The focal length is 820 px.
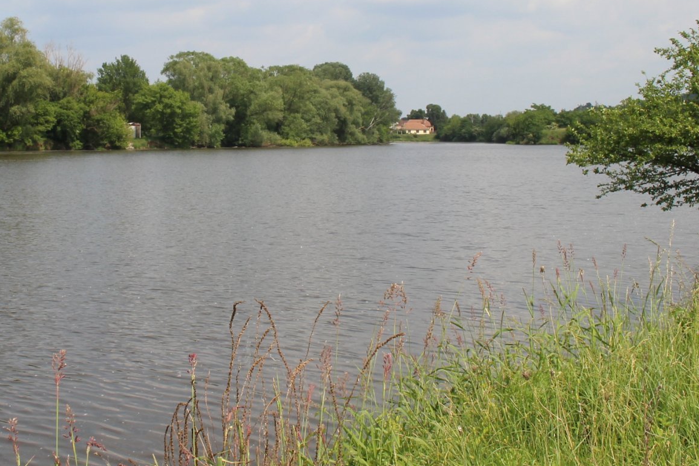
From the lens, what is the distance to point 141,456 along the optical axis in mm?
8001

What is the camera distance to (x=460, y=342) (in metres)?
8.62

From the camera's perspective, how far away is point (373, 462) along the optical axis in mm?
5928

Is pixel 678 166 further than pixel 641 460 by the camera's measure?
Yes

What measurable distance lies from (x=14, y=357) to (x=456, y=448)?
7.71m

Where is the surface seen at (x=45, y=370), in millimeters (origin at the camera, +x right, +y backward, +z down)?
(-4055, -10712, 1829)

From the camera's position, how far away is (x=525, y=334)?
33.1 feet

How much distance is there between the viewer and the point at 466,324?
1256cm

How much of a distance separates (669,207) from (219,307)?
892cm

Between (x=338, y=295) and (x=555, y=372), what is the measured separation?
8.81 metres

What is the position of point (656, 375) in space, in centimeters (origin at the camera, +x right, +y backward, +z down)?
(231, -688, 106)

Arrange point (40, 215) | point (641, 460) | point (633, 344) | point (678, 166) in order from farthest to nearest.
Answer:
point (40, 215), point (678, 166), point (633, 344), point (641, 460)

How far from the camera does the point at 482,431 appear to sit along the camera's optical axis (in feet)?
20.0

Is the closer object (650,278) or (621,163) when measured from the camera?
(650,278)

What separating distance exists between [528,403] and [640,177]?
36.1 ft

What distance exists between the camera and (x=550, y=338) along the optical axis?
318 inches

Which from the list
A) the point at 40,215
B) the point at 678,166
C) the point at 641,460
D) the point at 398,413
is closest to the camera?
the point at 641,460

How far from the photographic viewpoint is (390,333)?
12146mm

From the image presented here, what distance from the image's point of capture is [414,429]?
649 cm

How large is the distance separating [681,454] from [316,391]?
15.8ft

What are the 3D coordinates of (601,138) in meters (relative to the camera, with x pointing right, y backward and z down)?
(4.65, -16.13, -1.82)

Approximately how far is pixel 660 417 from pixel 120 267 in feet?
47.3

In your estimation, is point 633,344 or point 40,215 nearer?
point 633,344
